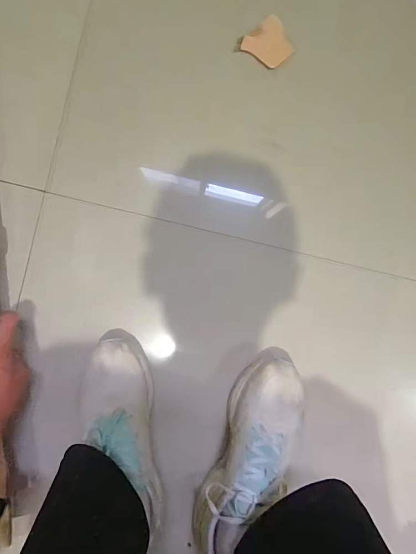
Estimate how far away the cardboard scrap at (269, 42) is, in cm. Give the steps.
Edge pixels: (240, 51), (279, 19)
Actual size ~ 7.9 cm
Apparent size = sqrt((279 - 240)**2 + (51 - 19)**2) = 50 px
Focal length ~ 320 px
Depth = focal length * actual size / apparent size = 320 * 7.9 / 50 = 50.6 cm
